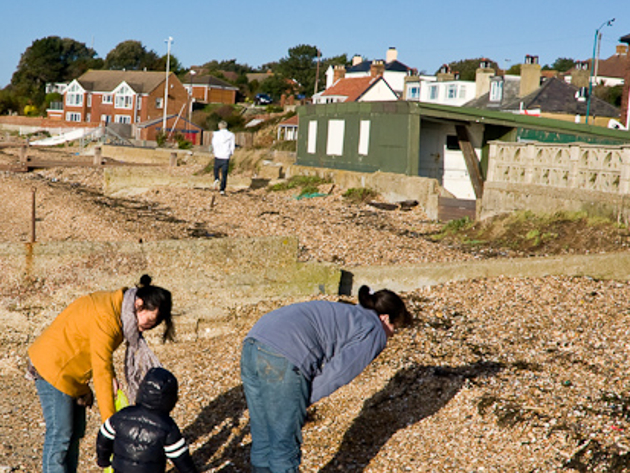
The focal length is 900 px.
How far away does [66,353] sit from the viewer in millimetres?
5079

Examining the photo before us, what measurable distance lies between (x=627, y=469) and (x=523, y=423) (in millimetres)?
1006

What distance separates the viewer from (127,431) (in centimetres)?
493

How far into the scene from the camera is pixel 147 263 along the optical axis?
9.29m

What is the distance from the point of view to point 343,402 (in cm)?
751

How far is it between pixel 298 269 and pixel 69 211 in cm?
1052

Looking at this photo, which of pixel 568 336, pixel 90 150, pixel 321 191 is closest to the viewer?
pixel 568 336

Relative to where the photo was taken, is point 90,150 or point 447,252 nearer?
point 447,252

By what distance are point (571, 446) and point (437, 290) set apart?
176 inches

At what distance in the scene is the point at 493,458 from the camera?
6.13 metres

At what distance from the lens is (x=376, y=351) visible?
511 cm

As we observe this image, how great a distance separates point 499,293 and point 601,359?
2.26 m

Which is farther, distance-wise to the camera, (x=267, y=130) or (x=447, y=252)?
(x=267, y=130)

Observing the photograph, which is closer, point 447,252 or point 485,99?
point 447,252

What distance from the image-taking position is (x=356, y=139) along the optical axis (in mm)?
26807

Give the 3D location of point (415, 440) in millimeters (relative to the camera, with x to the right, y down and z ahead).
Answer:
(730, 1493, 6642)

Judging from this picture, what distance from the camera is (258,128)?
2575 inches

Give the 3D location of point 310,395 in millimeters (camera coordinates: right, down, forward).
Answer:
(-27, 890, 5006)

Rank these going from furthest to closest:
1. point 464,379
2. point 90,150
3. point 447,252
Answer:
point 90,150 → point 447,252 → point 464,379

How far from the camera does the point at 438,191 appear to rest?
20.6m

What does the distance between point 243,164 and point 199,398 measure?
2604cm

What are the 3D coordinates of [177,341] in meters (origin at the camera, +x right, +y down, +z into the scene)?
(-1.46, 1.11, 9.45)

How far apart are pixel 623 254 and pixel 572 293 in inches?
55.5
